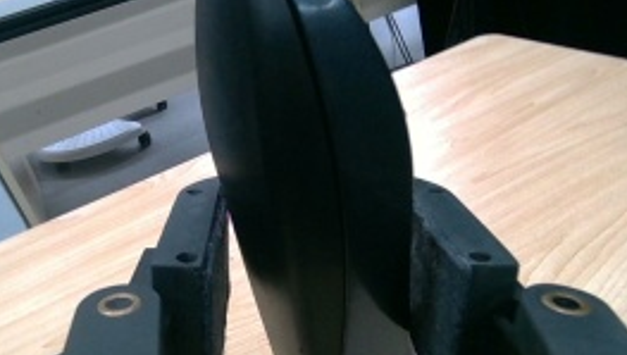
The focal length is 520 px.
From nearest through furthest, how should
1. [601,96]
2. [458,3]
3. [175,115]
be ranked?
[601,96] < [458,3] < [175,115]

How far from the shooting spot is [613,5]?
139.2 cm

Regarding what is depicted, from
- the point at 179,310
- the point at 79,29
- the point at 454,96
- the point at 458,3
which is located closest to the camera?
the point at 179,310

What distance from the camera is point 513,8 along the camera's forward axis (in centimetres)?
152.7

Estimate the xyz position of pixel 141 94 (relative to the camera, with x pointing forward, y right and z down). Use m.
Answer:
(1.525, -0.521, -0.252)

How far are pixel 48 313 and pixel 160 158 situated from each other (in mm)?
1541

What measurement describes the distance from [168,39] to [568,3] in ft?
3.662

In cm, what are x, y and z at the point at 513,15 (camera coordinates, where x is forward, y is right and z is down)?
(153.9, 55.9, -45.7)

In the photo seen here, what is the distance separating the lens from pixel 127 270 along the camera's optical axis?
0.424 meters

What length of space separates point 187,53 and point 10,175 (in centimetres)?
62.2

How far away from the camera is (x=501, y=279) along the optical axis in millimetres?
75

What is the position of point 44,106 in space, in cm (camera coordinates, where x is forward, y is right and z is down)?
(135.7, -74.3, -19.8)

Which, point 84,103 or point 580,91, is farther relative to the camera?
point 84,103

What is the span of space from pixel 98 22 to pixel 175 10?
0.227 meters

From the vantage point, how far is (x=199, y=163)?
22.02 inches

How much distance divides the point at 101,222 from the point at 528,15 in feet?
4.746

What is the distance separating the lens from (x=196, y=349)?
7.5cm

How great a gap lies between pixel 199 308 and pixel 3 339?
1.283 feet

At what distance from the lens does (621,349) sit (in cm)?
6.3

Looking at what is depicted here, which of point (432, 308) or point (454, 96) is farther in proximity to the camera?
point (454, 96)

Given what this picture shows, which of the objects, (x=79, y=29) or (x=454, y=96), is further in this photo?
(x=79, y=29)

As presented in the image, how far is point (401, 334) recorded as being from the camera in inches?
3.42

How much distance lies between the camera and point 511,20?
1541 millimetres
